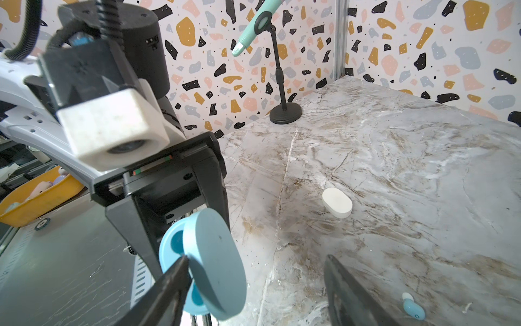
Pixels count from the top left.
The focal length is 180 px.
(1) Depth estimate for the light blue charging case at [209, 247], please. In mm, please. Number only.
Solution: 101
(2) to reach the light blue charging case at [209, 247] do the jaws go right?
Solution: no
